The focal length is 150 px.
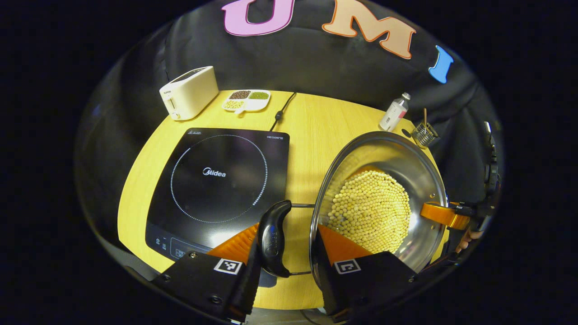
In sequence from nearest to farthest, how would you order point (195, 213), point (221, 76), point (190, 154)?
point (195, 213), point (190, 154), point (221, 76)

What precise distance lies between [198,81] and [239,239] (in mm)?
486

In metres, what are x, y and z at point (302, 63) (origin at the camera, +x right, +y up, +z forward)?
(0.047, 0.396, 0.379)

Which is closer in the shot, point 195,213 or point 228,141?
point 195,213

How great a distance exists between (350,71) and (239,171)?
1.692 feet

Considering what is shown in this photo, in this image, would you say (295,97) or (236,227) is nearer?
(236,227)

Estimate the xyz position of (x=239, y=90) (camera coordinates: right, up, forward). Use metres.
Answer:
(-0.201, 0.345, 0.486)

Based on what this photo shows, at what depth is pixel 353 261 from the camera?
0.061m

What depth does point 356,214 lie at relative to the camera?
174 mm

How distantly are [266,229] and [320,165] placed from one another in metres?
0.243

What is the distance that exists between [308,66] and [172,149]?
0.525 metres

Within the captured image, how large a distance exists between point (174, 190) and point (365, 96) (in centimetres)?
69.6

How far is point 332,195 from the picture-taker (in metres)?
0.178

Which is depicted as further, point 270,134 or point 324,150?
point 324,150

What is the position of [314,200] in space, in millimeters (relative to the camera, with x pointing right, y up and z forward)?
(51, -79, 275)

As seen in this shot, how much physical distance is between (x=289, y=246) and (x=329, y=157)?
0.792ft

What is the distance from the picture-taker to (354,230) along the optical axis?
6.32 inches

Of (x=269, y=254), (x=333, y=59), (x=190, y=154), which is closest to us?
(x=269, y=254)

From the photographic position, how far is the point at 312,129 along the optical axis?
39.0 cm

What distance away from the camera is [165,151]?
0.295 metres

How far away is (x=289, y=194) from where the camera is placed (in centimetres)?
27.9

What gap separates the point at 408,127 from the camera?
482 mm

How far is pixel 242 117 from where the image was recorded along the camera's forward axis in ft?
1.307
